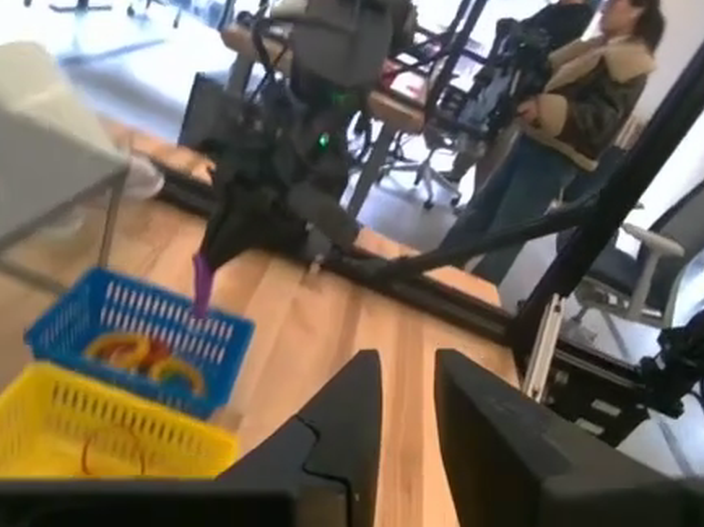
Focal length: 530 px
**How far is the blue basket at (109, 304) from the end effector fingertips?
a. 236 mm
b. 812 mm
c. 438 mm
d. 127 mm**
c.

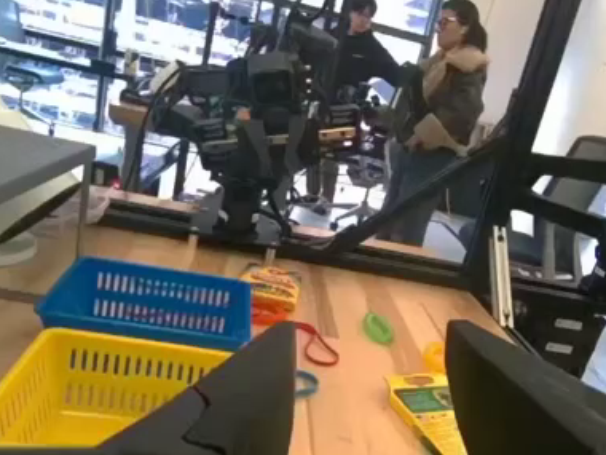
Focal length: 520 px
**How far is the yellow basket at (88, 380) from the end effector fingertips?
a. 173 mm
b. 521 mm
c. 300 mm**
c.

